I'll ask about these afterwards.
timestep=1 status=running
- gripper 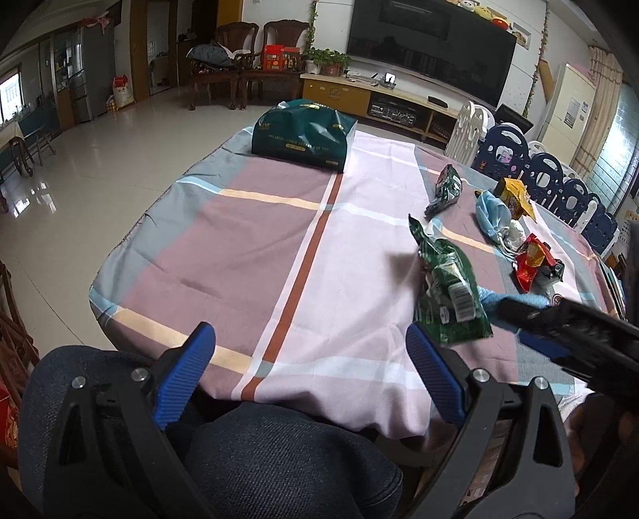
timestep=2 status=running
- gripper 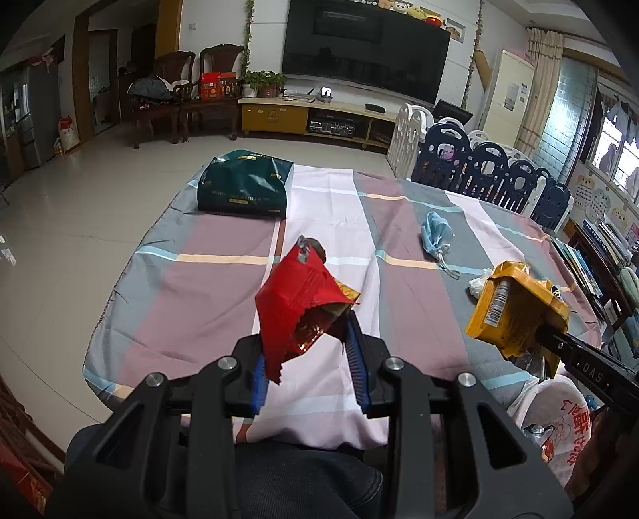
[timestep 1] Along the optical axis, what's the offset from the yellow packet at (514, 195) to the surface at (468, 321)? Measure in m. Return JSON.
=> {"answer_m": -0.121}
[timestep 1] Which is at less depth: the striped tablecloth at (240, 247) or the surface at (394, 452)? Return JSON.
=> {"answer": "surface at (394, 452)"}
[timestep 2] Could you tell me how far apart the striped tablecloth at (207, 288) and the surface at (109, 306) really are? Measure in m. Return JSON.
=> {"answer_m": 0.135}
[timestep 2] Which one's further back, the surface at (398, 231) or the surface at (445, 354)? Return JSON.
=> {"answer": "surface at (398, 231)"}
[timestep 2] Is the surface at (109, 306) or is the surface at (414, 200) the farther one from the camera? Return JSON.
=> {"answer": "surface at (414, 200)"}
